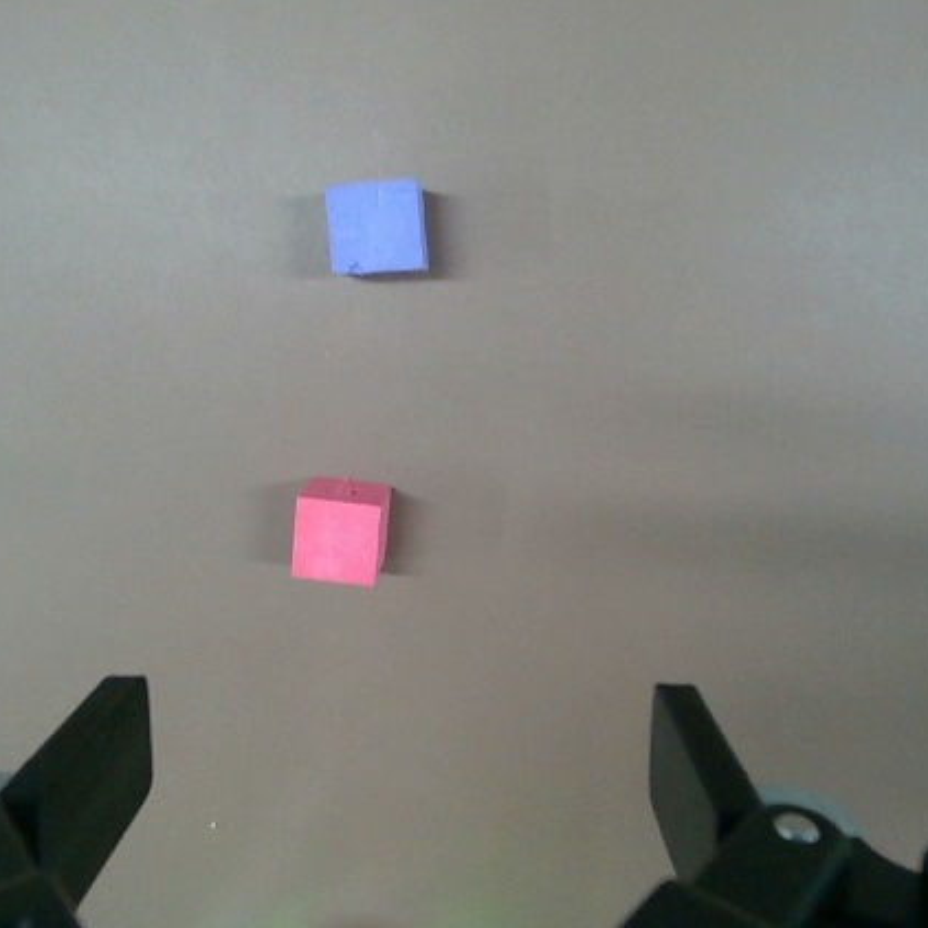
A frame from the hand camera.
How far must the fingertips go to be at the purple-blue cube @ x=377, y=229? The Euclidean distance from the gripper fingertips to the purple-blue cube @ x=377, y=229 is 44.5 centimetres.
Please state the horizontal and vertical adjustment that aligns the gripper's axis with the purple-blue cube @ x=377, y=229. The alignment correction needed for the purple-blue cube @ x=377, y=229 in gripper coordinates is 4.3 centimetres left and 14.6 centimetres up.
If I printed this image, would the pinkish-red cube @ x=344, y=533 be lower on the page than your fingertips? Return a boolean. False.
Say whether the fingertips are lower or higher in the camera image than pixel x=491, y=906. In the camera image, the fingertips appear higher than pixel x=491, y=906.
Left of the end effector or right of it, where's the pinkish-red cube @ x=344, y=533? Measured against the claw, the pinkish-red cube @ x=344, y=533 lies left.
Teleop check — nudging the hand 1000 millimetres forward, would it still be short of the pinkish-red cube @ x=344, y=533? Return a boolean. False
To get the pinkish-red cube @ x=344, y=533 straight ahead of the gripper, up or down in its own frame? In the gripper's frame, the vertical direction toward the pinkish-red cube @ x=344, y=533 is down.
